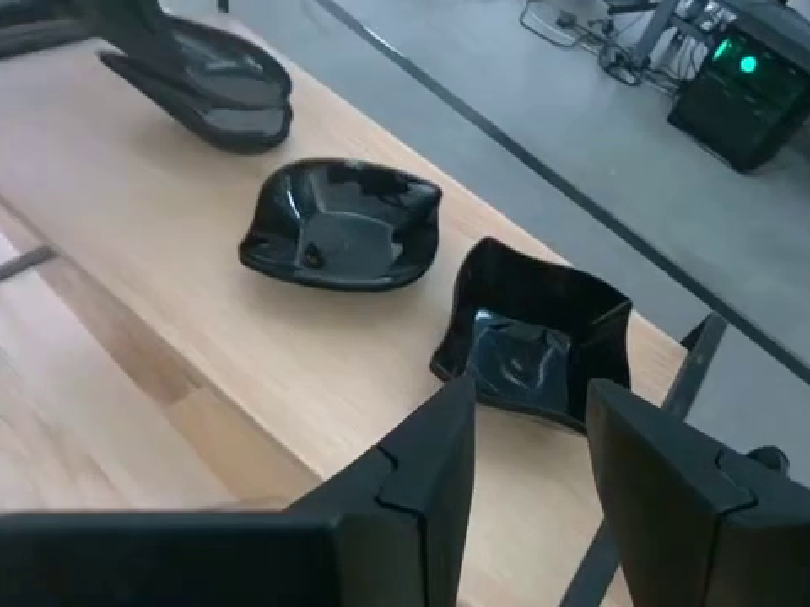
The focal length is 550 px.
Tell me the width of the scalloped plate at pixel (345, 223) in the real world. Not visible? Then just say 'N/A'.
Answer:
The scalloped plate at pixel (345, 223) measures 9.0 cm across.
